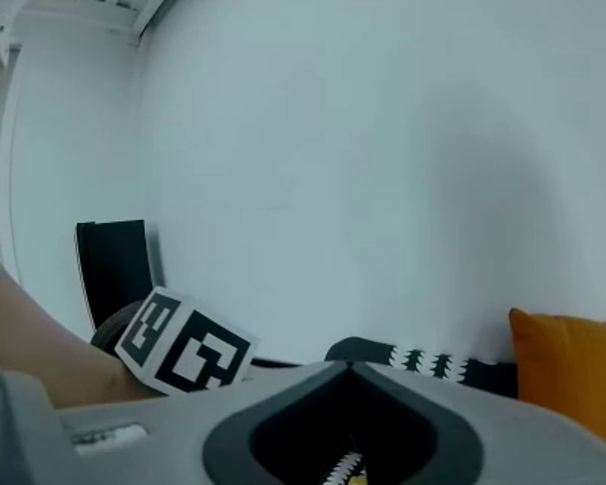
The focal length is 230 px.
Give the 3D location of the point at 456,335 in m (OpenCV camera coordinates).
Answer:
(0.329, 0.208, 0.404)

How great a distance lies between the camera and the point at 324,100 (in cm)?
54.2

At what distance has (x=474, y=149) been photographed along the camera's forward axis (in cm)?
34.6

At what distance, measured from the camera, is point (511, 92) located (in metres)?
0.275

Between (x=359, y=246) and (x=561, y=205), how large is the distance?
44.4 cm

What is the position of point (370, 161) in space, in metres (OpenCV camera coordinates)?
(0.149, -0.187, 0.489)

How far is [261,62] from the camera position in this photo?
667 mm

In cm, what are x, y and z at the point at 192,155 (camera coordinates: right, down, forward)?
(-50.3, -38.1, 97.1)

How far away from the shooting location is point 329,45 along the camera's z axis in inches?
20.12

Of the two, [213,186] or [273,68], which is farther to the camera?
[213,186]

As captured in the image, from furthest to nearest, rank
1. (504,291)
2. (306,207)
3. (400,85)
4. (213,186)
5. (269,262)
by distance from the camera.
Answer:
(213,186)
(269,262)
(306,207)
(400,85)
(504,291)

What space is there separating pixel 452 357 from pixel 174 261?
132.7cm

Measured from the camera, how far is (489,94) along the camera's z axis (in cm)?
30.5

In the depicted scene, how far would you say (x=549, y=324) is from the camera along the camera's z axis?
0.219 metres

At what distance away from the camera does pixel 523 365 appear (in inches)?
8.99

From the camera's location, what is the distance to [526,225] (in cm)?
29.9

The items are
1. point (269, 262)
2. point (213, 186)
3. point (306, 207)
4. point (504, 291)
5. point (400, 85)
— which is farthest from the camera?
point (213, 186)

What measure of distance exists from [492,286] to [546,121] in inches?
13.88

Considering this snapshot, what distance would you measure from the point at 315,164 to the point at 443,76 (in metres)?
0.372

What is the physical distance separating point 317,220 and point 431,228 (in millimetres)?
293

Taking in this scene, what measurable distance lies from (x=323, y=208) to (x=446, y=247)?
31.8 centimetres

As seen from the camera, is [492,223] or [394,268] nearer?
[492,223]

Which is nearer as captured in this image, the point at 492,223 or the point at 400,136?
the point at 492,223
